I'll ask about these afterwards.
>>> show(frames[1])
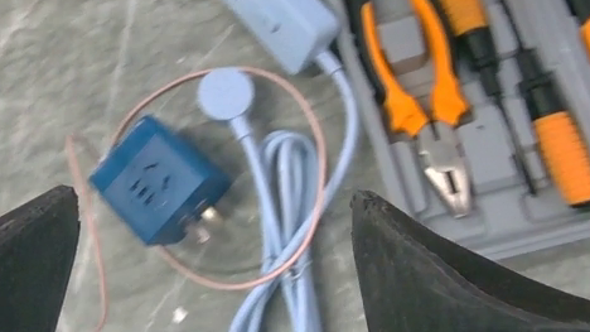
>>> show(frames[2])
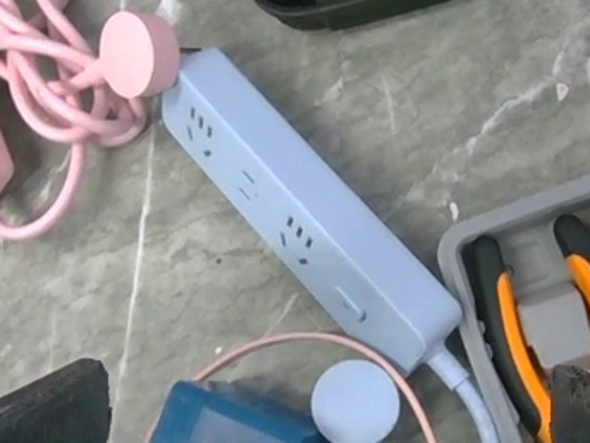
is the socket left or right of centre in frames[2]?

Right

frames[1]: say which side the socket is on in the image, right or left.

Left

